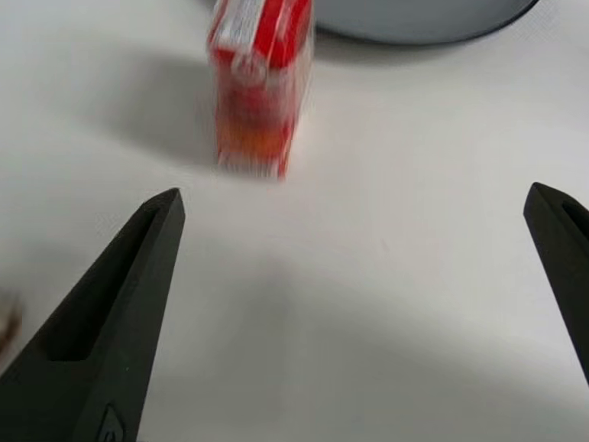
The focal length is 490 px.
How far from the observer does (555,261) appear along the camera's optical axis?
0.108 meters

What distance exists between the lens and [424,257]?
236 millimetres

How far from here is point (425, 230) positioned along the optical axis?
0.790ft

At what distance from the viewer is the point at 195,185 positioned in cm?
24.2

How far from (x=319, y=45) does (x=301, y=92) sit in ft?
0.175

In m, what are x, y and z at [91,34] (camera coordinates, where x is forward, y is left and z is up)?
(0.269, 0.108, 0.100)

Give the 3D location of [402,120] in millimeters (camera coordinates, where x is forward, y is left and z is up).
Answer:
(262, -58, 54)

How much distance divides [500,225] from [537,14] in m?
0.145

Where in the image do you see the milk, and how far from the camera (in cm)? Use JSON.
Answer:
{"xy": [262, 59], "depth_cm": 17.7}

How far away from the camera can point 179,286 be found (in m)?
0.225

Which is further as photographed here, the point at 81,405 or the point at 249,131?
the point at 249,131

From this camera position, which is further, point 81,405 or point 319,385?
point 319,385

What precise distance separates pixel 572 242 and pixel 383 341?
0.434 feet

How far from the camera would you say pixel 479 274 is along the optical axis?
9.22 inches

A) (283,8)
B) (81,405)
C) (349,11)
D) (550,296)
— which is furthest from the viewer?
(349,11)

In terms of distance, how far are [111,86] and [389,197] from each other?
15.3cm

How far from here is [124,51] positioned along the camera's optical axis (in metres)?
0.267

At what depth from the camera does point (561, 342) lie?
22.5 cm
